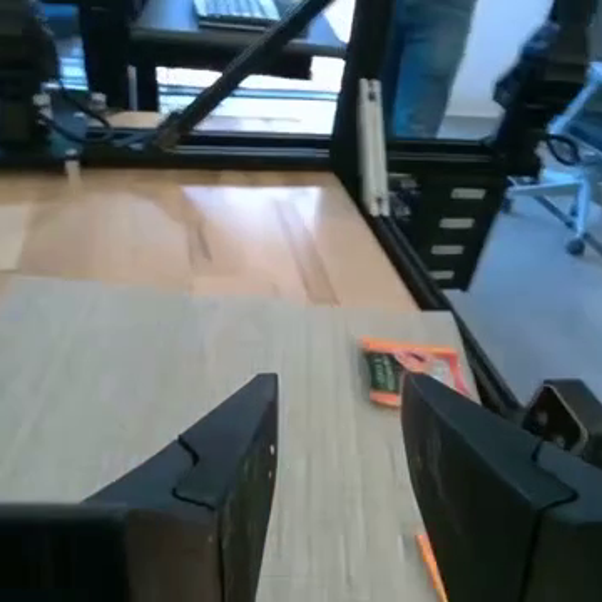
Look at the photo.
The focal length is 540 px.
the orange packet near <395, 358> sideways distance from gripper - 64 millimetres to the right
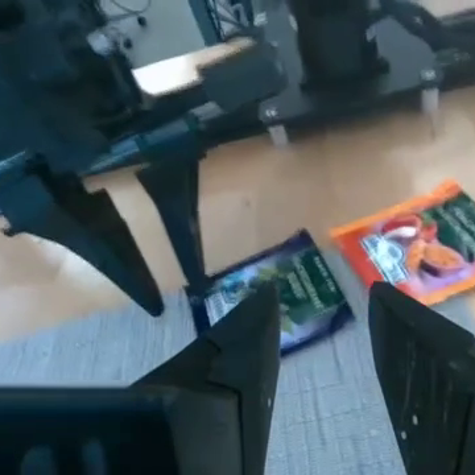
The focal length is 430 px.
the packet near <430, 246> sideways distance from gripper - 61 millimetres to the right
